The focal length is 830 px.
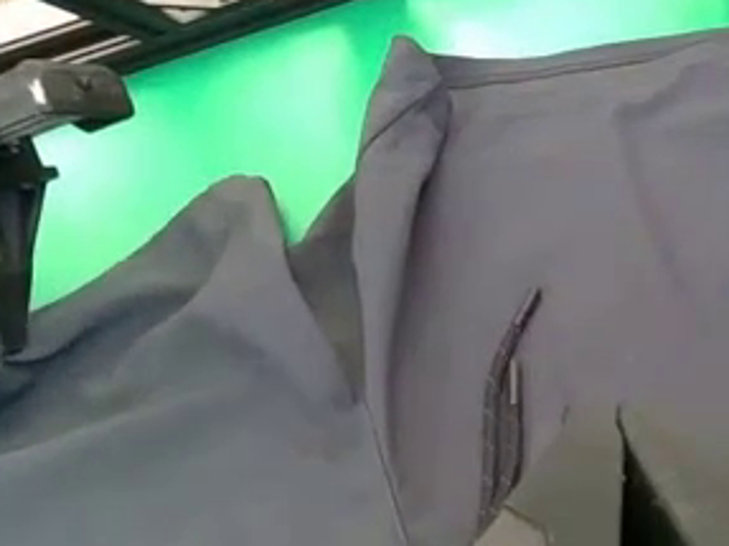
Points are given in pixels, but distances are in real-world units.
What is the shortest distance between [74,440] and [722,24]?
15.14 inches

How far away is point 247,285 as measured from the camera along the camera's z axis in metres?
0.353

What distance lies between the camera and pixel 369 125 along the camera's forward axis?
0.402m

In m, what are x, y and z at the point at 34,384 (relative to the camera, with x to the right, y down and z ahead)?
(-0.132, 0.046, 0.367)

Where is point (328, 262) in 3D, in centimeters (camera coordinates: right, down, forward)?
(-1.4, -0.4, 36.7)

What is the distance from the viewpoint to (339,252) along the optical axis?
0.370 metres

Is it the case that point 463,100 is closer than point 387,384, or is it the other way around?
point 387,384

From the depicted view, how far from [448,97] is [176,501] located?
239mm

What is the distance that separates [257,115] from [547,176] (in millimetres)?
196

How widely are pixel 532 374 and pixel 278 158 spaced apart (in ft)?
0.714

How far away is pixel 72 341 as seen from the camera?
370mm

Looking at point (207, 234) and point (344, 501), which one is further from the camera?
point (207, 234)

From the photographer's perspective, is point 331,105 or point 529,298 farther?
point 331,105

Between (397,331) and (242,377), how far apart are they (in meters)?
0.063

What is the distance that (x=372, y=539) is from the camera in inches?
10.70

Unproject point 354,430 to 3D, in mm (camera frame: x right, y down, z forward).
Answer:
(-3, 58, 307)

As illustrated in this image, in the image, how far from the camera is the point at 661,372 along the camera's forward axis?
286 mm

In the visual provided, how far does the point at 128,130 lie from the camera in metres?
0.530

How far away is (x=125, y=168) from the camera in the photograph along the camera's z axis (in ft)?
1.647

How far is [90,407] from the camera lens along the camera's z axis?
34.4 centimetres

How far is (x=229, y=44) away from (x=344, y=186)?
0.723ft
